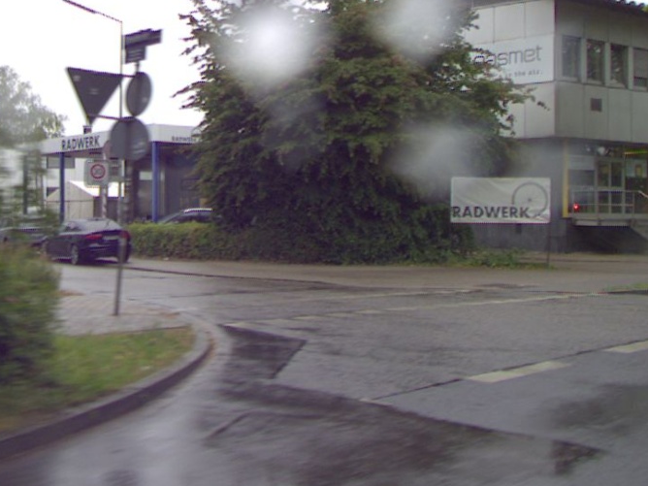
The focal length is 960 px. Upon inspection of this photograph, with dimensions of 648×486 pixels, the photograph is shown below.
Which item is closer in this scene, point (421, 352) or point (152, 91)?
point (421, 352)

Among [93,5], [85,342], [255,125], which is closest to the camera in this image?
[85,342]

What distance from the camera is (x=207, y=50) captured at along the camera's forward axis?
29.6m

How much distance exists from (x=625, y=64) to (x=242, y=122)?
16656 millimetres

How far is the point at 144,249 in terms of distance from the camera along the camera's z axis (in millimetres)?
32938

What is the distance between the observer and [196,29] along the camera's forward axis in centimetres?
2863

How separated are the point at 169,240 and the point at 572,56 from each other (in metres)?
18.2

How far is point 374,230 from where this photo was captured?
27.6m

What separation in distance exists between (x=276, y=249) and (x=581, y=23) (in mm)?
14624

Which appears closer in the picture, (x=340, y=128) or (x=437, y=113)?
(x=340, y=128)

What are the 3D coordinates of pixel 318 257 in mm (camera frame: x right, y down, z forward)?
(-212, 379, 27928)

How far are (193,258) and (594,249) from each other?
582 inches

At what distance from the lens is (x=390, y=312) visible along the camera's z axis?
44.4 ft

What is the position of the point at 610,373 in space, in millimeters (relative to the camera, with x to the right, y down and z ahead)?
(2426, 1091, 9303)

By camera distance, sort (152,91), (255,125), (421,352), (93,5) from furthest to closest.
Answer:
(93,5), (255,125), (152,91), (421,352)

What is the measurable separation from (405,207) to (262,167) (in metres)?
4.27

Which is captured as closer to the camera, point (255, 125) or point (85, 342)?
point (85, 342)

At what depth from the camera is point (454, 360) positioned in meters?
9.59

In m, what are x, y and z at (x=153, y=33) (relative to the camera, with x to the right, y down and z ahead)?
(-2.25, -2.70, 12.63)

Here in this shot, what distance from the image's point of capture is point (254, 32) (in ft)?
99.0

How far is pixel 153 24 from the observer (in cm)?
1263

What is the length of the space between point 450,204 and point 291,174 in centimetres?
436

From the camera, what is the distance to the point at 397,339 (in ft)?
35.9
